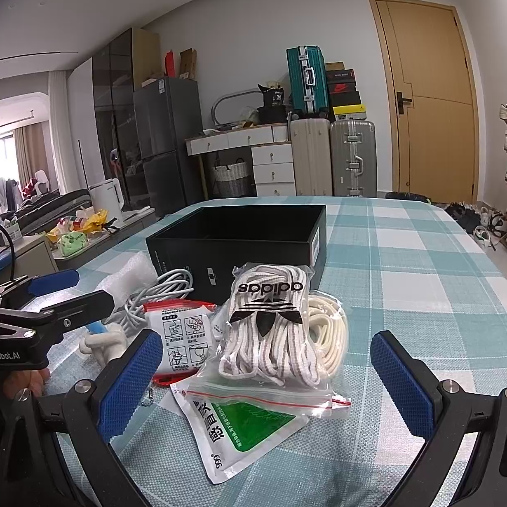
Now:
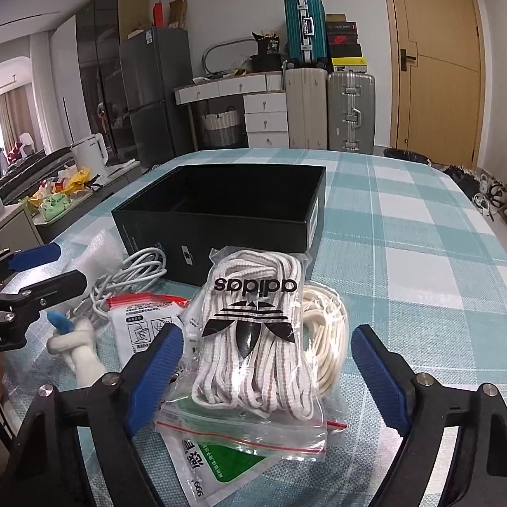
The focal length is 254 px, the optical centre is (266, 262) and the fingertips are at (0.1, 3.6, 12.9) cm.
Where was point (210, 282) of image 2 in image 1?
[234, 289]
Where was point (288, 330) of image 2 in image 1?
[297, 316]
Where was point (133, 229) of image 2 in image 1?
[163, 255]
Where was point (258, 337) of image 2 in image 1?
[273, 323]
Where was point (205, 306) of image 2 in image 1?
[231, 304]
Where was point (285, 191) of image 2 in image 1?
[292, 222]
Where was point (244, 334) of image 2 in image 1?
[262, 320]
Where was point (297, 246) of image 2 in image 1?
[302, 260]
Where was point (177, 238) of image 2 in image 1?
[203, 261]
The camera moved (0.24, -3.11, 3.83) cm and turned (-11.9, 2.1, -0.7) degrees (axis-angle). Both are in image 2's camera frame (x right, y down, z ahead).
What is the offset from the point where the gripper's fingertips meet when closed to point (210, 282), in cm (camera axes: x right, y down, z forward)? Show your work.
In image 1: (234, 289)
Lens distortion: small
Corrected for the turn = (234, 289) rotated by (11.9, -2.1, 0.7) degrees = (224, 236)
Parallax in y = 236 - 282 = -46 px
Pixels from centre = 236 - 262 = -26 px
Depth = (focal length * move down - pixels from centre * move ahead) / parallax = (254 * (-3.11) - (-26) * 3.83) / (-46) = (-789.94 - (-99.58)) / (-46) = -690.36 / (-46) = 15.0 cm
Right of the camera = (x - centre x) * depth / focal length = (210 - 266) * 15.0 / 254 = -3.3 cm
Down from the camera = (y - centre y) * depth / focal length = (282 - 262) * 15.0 / 254 = 1.2 cm
From the fingertips = (right, down, depth) - fingertips = (-3.3, 1.2, 15.0) - (0.1, 3.6, 12.9) = (-3.4, -2.4, 2.1) cm
Between the fingers? no
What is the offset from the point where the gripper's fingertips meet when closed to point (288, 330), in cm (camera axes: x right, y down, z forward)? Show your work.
In image 1: (297, 316)
Lens distortion: small
Corrected for the turn = (297, 316) rotated by (11.9, -2.1, 0.7) degrees = (287, 263)
Parallax in y = 263 - 330 = -67 px
Pixels from centre = 263 - 262 = 1 px
Depth = (focal length * move down - pixels from centre * move ahead) / parallax = (254 * (-3.11) - 1 * 3.83) / (-67) = (-789.94 - 3.83) / (-67) = -793.77 / (-67) = 11.8 cm
Right of the camera = (x - centre x) * depth / focal length = (288 - 266) * 11.8 / 254 = 1.0 cm
Down from the camera = (y - centre y) * depth / focal length = (330 - 262) * 11.8 / 254 = 3.2 cm
From the fingertips = (right, down, depth) - fingertips = (1.0, 3.2, 11.8) - (0.1, 3.6, 12.9) = (0.9, -0.4, -1.1) cm
Between the fingers? yes
